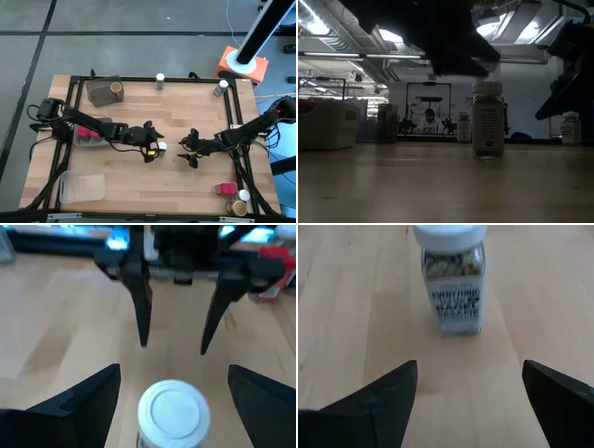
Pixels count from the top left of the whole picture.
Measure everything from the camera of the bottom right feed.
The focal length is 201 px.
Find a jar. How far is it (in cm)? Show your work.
Position in the image: (452, 287)
Opposite edges: (424, 280), (483, 280)
Size in the image = 483 - 424 = 59 px
Actual size ~ 3.8 cm
Distance = focal length * actual size / size in the image = 201 * 3.8 / 59 = 12.9 cm
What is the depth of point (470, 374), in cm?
17.7
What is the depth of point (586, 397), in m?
0.067
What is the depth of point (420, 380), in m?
0.179
